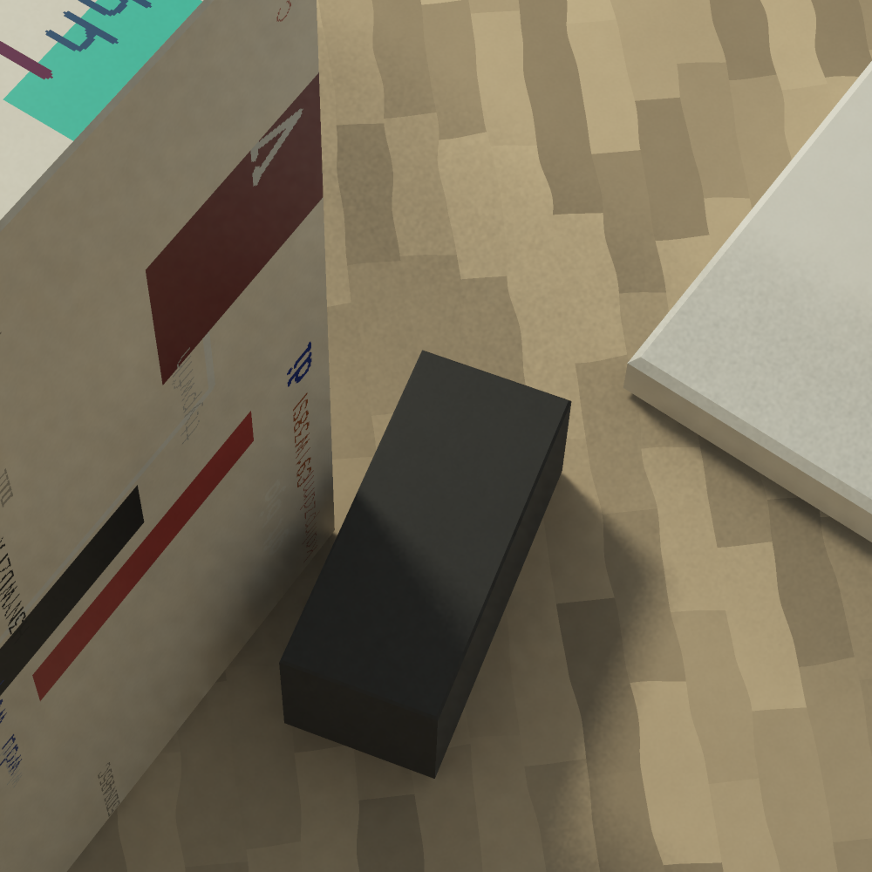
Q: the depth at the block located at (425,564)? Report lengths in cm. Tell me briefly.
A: I'd estimate 51.4 centimetres.
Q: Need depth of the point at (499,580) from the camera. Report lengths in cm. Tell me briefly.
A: Approximately 51.7 centimetres.
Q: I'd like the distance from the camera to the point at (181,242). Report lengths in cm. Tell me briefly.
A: That's 39.7 centimetres.
